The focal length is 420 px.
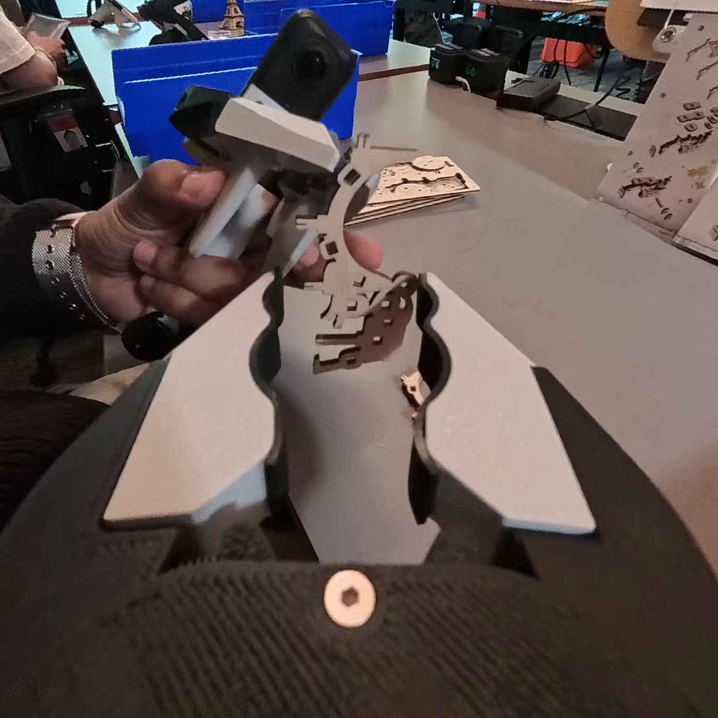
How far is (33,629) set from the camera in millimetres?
54

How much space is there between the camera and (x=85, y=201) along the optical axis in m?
0.973

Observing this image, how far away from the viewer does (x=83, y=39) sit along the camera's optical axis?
1.086m

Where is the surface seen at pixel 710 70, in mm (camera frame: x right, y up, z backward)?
(288, 238, -318)

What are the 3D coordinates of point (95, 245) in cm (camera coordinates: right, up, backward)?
(-13.1, 5.8, -20.0)

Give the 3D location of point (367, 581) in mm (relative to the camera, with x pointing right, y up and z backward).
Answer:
(1, -27, -56)

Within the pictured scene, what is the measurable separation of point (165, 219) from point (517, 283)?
0.261 m

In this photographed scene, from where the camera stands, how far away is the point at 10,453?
0.585ft

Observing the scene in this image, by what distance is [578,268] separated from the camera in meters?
0.343

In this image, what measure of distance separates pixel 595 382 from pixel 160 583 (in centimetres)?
27.1

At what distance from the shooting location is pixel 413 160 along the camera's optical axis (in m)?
0.459

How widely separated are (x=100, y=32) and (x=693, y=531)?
1761 mm

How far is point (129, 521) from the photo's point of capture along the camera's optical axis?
0.212 feet

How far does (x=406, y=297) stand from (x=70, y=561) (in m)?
0.112

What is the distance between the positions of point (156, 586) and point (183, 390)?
3.9 centimetres

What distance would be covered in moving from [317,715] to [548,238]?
15.84 inches

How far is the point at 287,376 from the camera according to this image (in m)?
0.269

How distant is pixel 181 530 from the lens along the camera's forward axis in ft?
0.212
